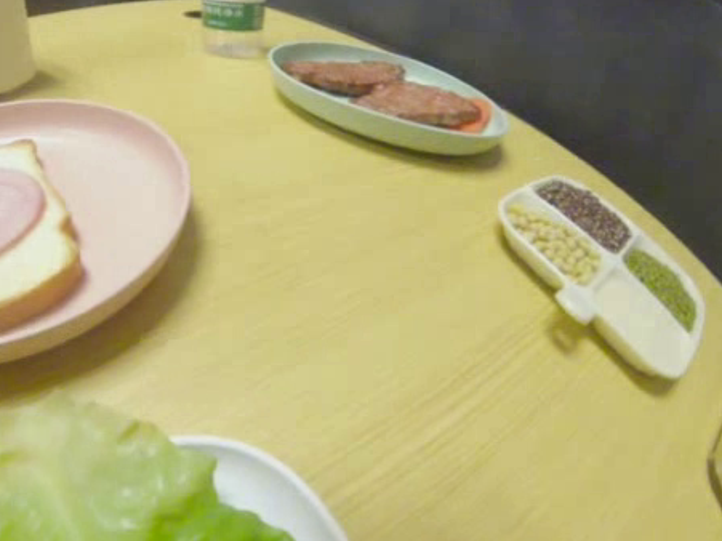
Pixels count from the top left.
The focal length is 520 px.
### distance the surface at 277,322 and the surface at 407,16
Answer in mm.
They're about 617 millimetres apart.

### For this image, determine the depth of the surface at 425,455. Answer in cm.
I'd estimate 20.1 centimetres.

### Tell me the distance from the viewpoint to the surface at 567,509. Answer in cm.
Approximately 20.1 centimetres.

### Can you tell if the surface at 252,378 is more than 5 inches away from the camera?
yes

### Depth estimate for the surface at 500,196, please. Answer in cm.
About 38.0 centimetres.

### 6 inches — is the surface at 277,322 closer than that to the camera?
no

